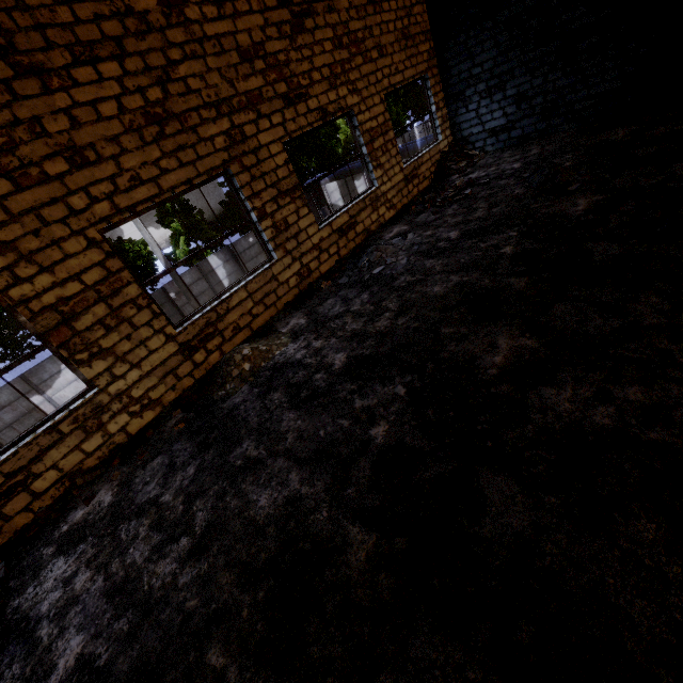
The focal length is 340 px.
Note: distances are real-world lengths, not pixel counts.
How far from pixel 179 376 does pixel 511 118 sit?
1338 cm

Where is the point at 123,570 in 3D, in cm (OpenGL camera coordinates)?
(-253, -265, -395)

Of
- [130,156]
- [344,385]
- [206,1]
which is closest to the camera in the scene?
[344,385]

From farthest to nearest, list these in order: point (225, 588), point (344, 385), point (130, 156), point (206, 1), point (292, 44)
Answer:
1. point (292, 44)
2. point (206, 1)
3. point (130, 156)
4. point (344, 385)
5. point (225, 588)

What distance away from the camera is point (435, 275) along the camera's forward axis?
6.71 m

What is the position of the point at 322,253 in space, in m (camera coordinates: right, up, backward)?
(-0.50, 2.37, -9.20)

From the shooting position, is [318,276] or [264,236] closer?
[264,236]

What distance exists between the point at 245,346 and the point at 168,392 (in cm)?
175

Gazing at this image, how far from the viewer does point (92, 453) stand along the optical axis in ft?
19.4

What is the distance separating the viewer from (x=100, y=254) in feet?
18.8

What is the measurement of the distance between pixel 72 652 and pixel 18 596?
1625 millimetres

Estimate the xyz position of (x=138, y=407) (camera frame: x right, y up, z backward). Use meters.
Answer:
(-3.79, -1.22, -6.36)

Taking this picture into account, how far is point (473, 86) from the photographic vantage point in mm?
11914

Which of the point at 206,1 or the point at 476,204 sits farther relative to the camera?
the point at 476,204

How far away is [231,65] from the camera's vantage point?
695cm

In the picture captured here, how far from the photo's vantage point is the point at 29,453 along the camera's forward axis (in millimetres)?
5328

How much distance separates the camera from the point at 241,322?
7.70 meters

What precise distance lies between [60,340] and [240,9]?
7.36 m

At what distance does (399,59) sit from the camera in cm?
1064

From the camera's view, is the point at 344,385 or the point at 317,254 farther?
the point at 317,254

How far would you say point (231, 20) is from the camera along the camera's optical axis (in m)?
6.86

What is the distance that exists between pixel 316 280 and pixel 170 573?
274 inches

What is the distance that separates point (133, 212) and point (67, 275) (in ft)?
4.97
